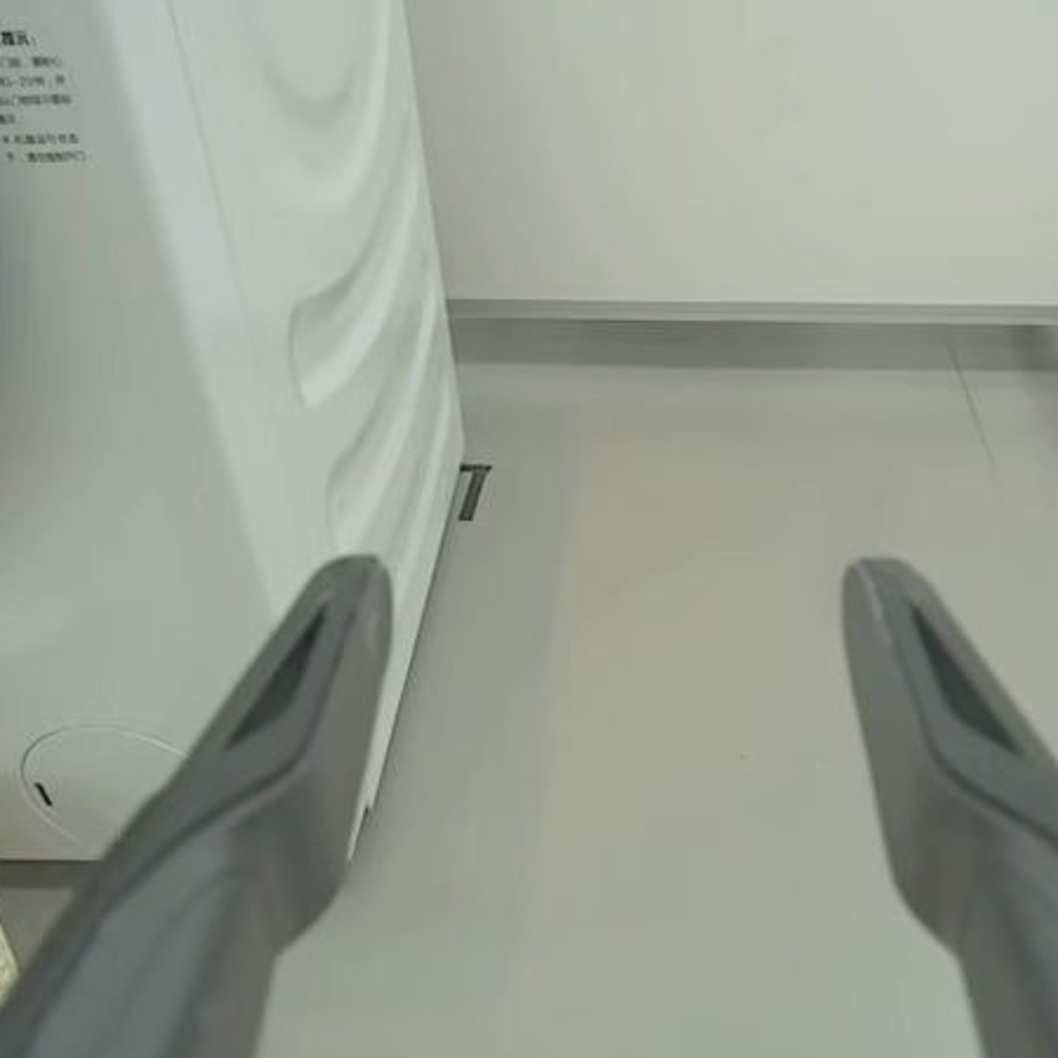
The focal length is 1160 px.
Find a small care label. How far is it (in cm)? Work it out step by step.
Pixel: (31, 95)
Opposite edges: (13, 30), (49, 164)
Size in pixels = √((49 - 13)² + (164 - 30)²) = 139 px
True size ≈ 4.4 cm
Depth = focal length · true size / size in pixels = 1160 · 4.4 / 139 = 36.7 cm
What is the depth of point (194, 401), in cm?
45.7
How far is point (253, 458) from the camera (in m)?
0.494
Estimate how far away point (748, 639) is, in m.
0.801
